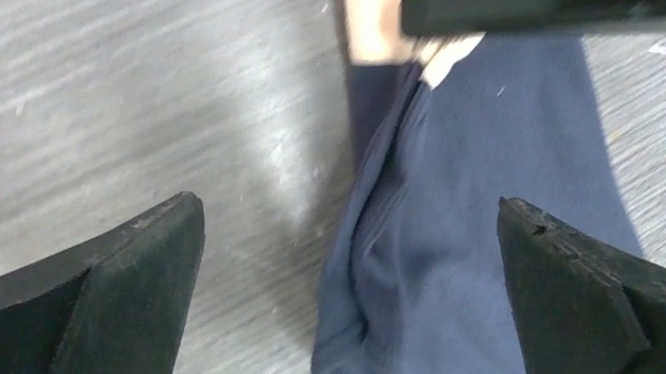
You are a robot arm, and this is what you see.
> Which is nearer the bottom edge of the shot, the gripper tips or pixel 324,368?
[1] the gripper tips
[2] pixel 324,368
2
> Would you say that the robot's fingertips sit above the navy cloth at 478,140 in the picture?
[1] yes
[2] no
2
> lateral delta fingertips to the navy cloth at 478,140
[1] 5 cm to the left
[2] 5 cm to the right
2
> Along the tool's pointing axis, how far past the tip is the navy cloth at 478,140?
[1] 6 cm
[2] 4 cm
1
